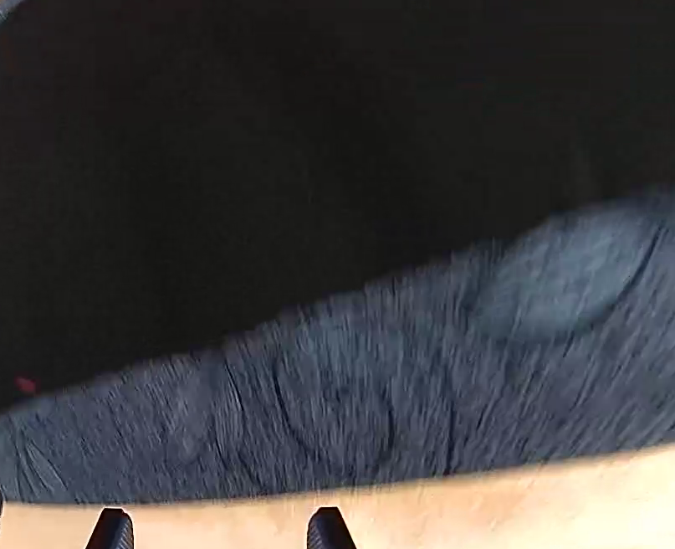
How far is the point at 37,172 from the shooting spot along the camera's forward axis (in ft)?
0.80

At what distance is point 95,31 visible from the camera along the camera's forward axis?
23.7 cm

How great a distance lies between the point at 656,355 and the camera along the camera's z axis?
0.398ft

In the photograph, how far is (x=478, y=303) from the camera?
14.9cm

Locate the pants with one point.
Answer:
(355, 99)

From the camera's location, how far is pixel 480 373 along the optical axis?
147 mm

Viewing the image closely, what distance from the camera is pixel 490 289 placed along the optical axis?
0.15 metres

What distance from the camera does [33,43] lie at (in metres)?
0.26

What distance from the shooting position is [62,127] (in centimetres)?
23.8
